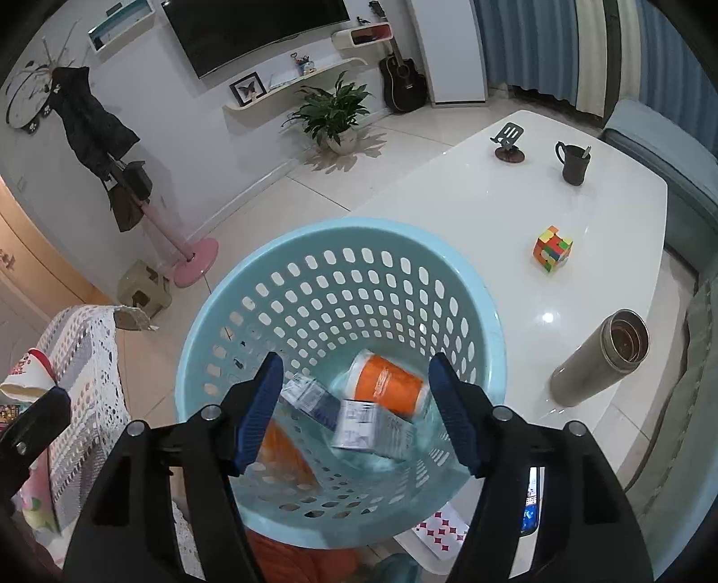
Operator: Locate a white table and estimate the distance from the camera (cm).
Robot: (471, 211), 56.4 cm
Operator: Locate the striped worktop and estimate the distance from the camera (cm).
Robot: I can't spot any striped worktop.
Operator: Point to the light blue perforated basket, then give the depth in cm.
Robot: (340, 225), 25.5 cm
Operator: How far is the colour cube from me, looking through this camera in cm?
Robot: 39.8 cm
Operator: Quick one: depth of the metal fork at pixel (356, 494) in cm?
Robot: I can't tell, because I don't see any metal fork.
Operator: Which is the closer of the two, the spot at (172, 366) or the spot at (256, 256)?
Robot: the spot at (256, 256)
